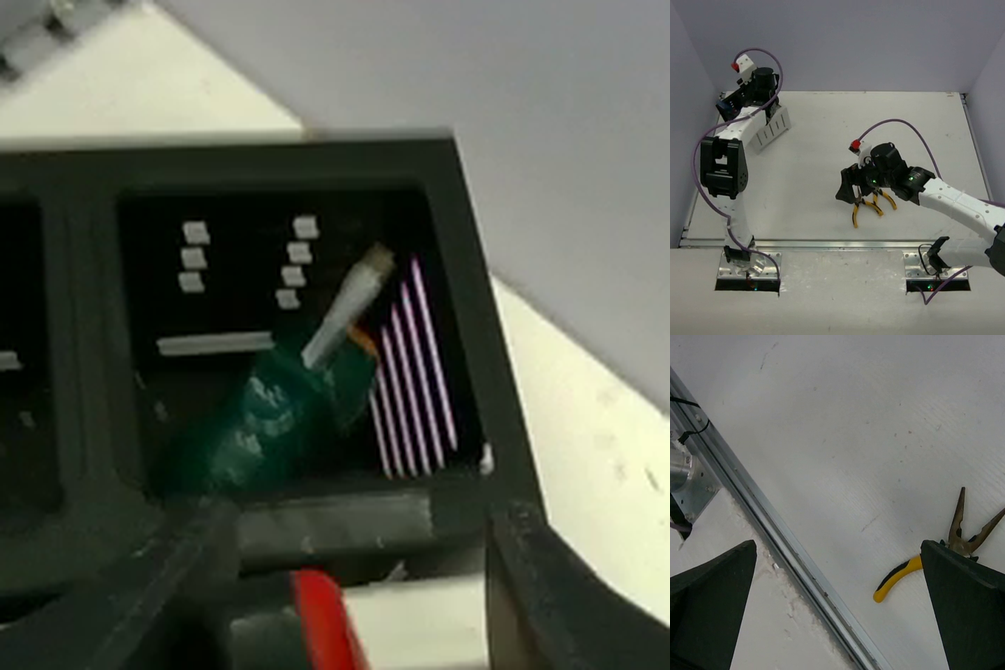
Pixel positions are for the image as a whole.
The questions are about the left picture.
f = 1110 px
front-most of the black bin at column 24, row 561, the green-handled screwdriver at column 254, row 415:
the black bin
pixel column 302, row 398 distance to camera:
286 mm
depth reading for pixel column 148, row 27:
457 mm
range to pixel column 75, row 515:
226 mm
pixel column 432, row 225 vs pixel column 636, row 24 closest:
pixel column 432, row 225
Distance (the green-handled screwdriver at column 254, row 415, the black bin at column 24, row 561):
81 mm
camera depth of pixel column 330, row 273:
311 mm
